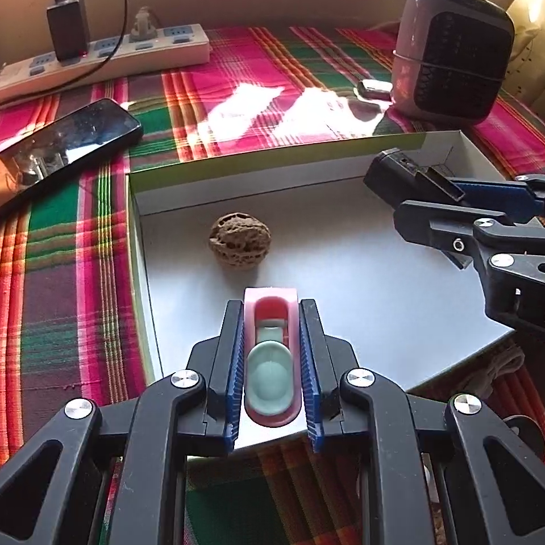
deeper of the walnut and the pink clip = walnut
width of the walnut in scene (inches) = 1.2
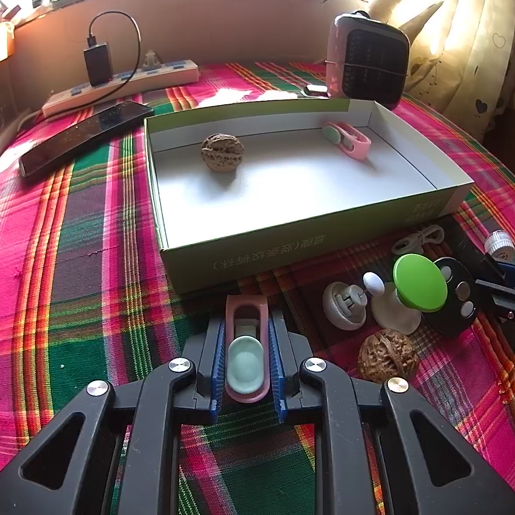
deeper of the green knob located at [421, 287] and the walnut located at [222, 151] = walnut
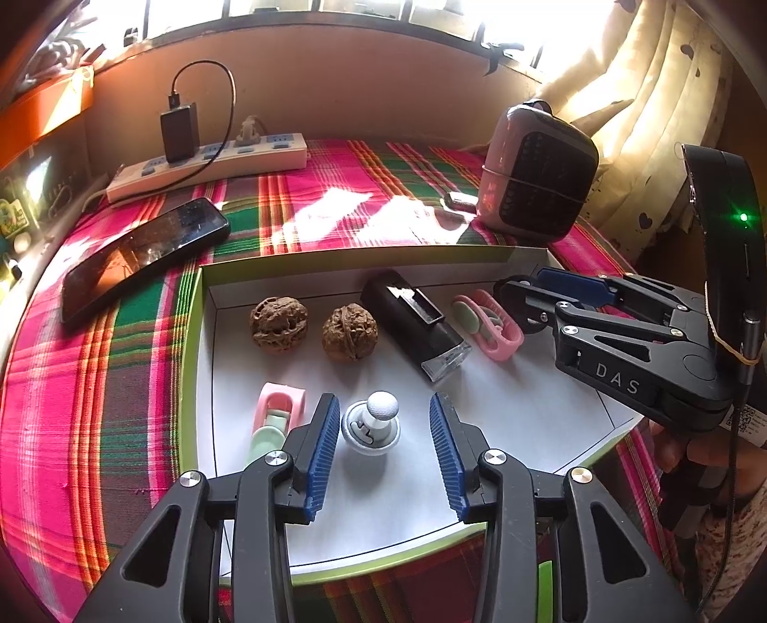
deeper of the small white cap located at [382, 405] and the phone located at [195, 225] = phone
